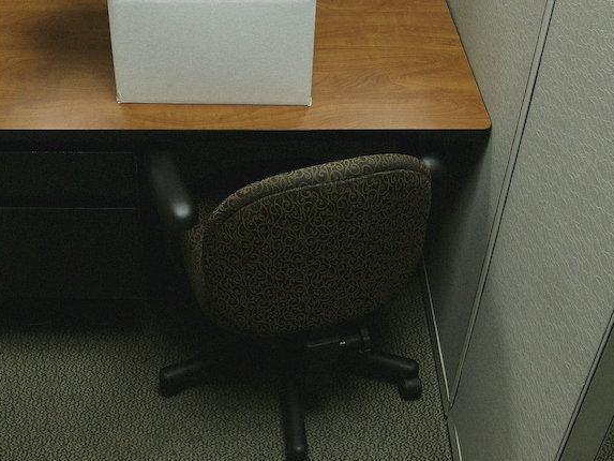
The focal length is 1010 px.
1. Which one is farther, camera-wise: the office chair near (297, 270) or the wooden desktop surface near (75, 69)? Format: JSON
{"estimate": "wooden desktop surface"}
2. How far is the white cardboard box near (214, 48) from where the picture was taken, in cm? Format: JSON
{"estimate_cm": 214.3}
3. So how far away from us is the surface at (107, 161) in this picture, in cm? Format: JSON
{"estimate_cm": 225.3}
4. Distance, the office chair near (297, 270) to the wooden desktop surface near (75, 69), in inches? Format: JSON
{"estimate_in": 29.7}
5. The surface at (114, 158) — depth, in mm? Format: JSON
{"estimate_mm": 2248}
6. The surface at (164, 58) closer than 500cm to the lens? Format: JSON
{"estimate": true}
